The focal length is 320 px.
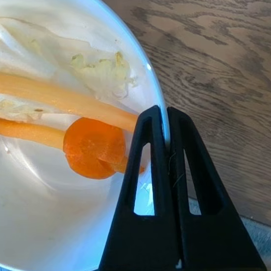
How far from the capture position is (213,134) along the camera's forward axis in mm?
575

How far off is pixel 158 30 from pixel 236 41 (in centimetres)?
12.5

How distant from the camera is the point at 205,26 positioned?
49.1cm

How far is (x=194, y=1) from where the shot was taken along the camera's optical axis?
477 millimetres

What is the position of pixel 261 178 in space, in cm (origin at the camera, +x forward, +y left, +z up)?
(60.3, -24.0, -8.2)

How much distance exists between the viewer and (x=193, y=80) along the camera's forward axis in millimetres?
535

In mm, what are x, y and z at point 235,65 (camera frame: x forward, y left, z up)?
(512, -164, 115)

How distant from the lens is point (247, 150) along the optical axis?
580 millimetres

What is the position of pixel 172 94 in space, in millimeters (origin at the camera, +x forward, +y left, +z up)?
(552, -65, 74)

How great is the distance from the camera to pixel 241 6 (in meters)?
0.47

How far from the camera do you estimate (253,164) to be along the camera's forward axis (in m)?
0.59

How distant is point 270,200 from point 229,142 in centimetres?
15.6

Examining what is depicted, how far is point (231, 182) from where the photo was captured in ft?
2.03

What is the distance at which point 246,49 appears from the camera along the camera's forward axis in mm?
497
